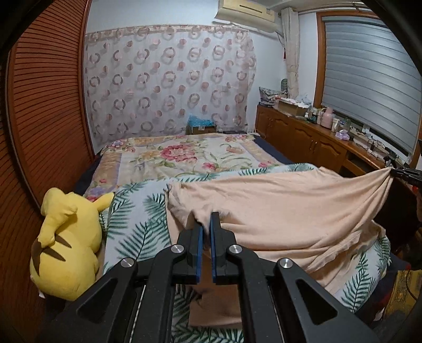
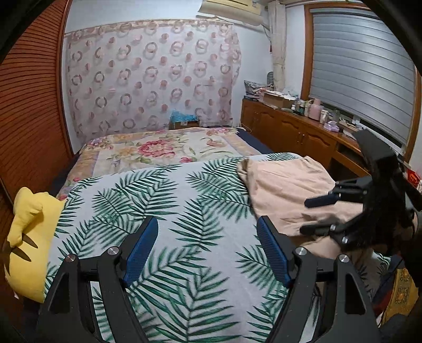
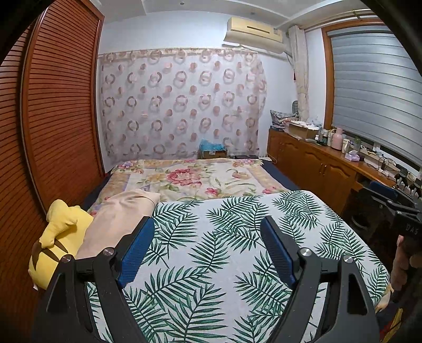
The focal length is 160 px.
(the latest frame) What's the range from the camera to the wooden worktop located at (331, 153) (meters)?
approximately 1.22 m
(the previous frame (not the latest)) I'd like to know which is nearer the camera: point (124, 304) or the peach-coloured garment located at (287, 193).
point (124, 304)
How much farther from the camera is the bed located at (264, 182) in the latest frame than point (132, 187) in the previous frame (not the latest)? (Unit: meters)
0.86 m
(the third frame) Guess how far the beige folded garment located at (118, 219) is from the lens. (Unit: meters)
approximately 0.29 m
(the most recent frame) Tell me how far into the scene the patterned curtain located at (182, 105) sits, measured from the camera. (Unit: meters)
approximately 1.89 m
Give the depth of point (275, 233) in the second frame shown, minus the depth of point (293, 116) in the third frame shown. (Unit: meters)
-1.89 m
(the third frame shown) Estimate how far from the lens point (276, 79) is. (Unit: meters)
approximately 1.89 m
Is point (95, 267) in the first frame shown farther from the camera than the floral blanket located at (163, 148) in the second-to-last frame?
no
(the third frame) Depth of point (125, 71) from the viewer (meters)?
approximately 1.53 m
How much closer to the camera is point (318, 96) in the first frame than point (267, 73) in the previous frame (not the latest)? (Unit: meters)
0.46 m
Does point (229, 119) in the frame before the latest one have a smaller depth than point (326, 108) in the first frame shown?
no
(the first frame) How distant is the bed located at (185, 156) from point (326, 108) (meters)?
approximately 1.66 m
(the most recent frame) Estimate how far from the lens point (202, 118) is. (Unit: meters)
approximately 2.00 m
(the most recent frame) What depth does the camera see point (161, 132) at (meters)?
approximately 1.96 m
